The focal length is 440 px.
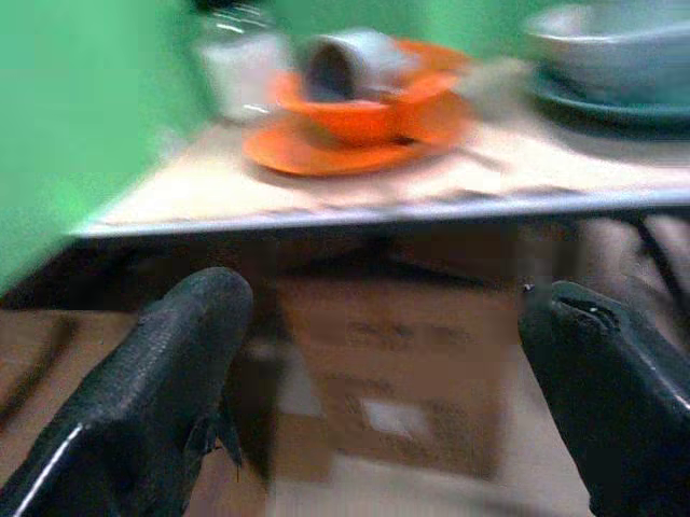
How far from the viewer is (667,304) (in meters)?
0.88

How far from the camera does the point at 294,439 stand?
35.06 inches

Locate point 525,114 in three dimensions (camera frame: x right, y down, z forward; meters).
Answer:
(0.161, -0.130, 0.397)

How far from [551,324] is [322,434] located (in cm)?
87.9

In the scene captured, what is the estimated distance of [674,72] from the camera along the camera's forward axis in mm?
330

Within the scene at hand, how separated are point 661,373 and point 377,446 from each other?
861 millimetres

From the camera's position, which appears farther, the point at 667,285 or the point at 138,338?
the point at 667,285

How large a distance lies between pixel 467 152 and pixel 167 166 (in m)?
0.31

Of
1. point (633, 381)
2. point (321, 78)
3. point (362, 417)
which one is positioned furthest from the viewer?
point (362, 417)

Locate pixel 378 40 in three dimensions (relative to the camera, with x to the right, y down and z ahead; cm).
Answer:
(2.7, -19.0, 38.2)

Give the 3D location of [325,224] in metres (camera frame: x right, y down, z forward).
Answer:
(-0.017, -0.025, 0.327)

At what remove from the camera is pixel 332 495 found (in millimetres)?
820

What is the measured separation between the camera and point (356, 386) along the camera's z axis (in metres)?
0.73

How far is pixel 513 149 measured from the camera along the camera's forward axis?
0.35 meters

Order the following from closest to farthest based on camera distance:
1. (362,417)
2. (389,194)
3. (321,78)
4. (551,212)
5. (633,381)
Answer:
(633,381)
(551,212)
(389,194)
(321,78)
(362,417)

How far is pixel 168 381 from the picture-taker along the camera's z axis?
6.4 cm

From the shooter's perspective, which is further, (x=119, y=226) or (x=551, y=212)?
(x=119, y=226)

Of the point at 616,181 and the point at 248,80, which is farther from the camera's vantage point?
the point at 248,80

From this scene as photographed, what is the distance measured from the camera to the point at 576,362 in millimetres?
78

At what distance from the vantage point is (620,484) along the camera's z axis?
0.07 m

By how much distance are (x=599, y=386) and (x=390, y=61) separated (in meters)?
0.35

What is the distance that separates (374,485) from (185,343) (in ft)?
2.83

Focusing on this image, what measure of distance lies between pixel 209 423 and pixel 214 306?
0.069ft
